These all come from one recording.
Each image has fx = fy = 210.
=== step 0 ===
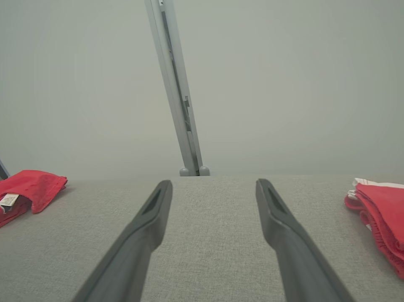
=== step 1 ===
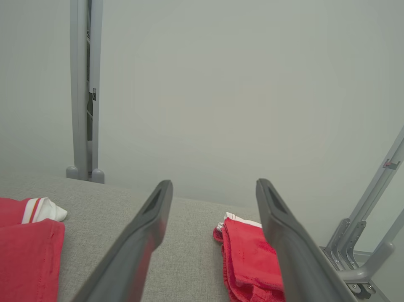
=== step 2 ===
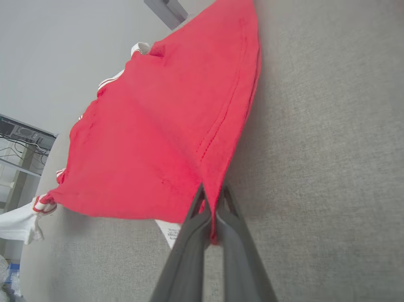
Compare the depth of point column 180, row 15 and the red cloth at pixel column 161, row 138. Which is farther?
My answer is point column 180, row 15.

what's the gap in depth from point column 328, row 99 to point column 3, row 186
Roughly 2.016 meters farther from the camera.

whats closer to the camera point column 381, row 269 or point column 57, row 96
point column 381, row 269

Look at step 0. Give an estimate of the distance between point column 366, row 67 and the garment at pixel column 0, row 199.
About 0.888 meters, straight-line.

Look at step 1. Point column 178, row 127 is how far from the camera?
It's about 0.658 meters away.

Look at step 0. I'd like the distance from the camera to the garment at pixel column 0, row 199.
I'd say 0.406 meters.

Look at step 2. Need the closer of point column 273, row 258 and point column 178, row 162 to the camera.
It looks like point column 273, row 258 is nearer.

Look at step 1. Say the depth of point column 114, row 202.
0.375 meters, roughly.

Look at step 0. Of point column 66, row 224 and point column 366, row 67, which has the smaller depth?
It's point column 66, row 224.

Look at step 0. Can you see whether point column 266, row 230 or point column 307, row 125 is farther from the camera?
Point column 307, row 125 sits farther back.

